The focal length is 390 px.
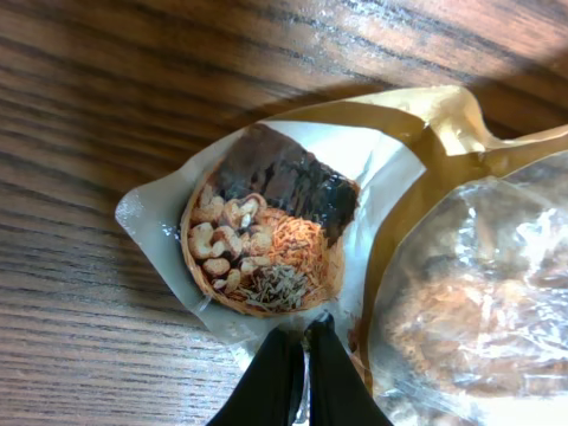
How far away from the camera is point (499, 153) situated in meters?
0.075

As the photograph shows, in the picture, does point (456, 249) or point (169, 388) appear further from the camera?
point (169, 388)

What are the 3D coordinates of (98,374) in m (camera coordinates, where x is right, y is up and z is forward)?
(-0.045, -0.039, 0.093)

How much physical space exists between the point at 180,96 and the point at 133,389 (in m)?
0.074

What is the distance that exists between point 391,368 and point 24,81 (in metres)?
0.092

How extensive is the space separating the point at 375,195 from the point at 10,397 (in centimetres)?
9.8

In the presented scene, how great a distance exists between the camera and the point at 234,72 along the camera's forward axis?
0.067 meters

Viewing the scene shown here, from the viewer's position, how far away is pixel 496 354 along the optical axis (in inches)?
3.46

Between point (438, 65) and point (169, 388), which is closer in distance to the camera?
point (438, 65)

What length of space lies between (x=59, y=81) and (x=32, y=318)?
0.052 meters

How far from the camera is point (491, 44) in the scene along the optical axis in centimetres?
7.0

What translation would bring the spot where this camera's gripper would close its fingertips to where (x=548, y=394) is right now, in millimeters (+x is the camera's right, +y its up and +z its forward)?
(67, -12, 0)

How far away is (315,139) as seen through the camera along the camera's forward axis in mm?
70

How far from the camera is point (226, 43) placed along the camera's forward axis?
65mm

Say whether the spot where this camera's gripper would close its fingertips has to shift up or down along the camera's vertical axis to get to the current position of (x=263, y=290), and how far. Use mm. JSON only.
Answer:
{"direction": "up", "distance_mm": 19}

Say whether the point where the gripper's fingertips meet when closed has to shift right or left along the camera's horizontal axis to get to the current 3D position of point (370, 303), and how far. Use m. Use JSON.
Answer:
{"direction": "right", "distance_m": 0.018}

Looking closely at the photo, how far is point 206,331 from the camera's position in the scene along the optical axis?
3.60 inches

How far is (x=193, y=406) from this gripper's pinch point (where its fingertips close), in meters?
0.031

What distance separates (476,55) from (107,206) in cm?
7.6

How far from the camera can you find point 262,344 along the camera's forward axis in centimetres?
8.2

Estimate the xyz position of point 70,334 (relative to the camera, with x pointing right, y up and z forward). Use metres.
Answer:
(-0.048, -0.027, 0.087)

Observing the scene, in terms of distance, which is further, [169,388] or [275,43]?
[169,388]

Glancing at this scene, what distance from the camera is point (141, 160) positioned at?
0.072 m

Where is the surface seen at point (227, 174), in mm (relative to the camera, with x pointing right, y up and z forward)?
(-10, 7, 71)

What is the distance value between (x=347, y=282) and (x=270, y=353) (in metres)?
0.021
